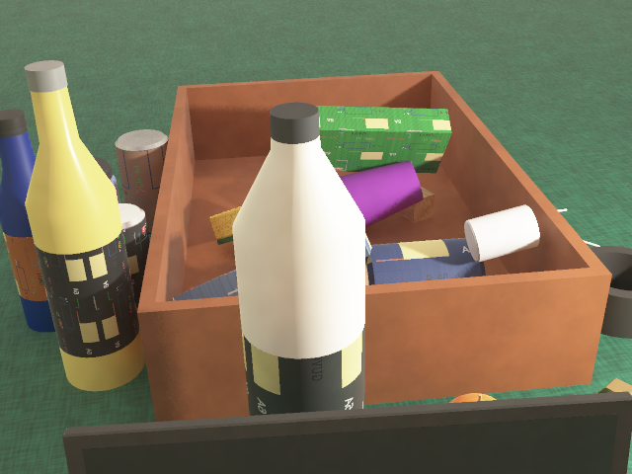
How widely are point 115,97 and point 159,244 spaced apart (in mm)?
849

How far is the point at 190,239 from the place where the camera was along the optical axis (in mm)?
953

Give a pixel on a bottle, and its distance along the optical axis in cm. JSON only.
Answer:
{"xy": [300, 276], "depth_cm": 46.4}

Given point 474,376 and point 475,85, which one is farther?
point 475,85

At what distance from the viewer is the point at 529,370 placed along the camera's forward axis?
682 millimetres

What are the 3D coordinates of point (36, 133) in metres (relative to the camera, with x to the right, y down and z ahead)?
(-0.488, -0.180, 1.305)

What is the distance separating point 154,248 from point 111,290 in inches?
2.32

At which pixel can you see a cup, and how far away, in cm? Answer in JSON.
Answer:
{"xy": [383, 190], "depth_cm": 90.9}

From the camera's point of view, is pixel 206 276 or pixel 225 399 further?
pixel 206 276

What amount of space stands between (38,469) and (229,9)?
1.72m

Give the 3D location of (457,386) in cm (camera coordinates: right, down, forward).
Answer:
(12.9, 13.6, 68.2)

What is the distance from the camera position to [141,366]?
0.73m

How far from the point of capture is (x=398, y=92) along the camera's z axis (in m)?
1.16

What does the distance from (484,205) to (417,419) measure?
0.58m

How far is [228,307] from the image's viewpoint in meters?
0.61

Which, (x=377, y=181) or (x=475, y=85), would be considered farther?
(x=475, y=85)

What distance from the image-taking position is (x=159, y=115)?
1372 mm

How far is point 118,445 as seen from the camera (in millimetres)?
389

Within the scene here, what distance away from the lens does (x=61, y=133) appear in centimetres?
60.7
